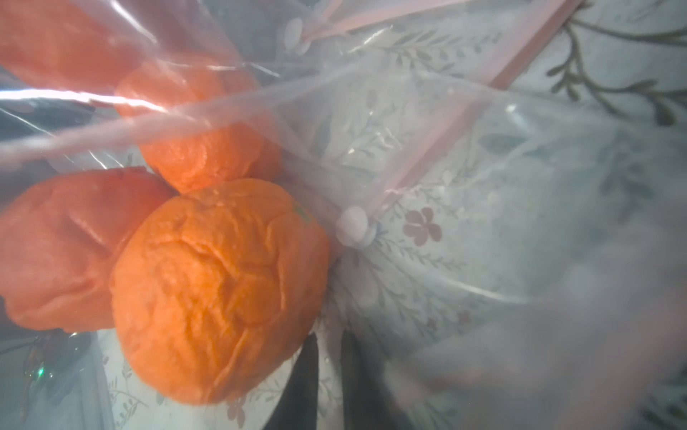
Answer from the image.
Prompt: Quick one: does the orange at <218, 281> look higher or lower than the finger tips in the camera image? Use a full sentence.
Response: In the camera image, the orange at <218, 281> appears higher than the finger tips.

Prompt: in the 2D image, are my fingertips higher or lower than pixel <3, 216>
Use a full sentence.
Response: The fingertips are lower in the 2D image.

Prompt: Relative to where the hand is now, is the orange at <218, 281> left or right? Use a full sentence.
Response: To reach the orange at <218, 281>, the hand has to go left.

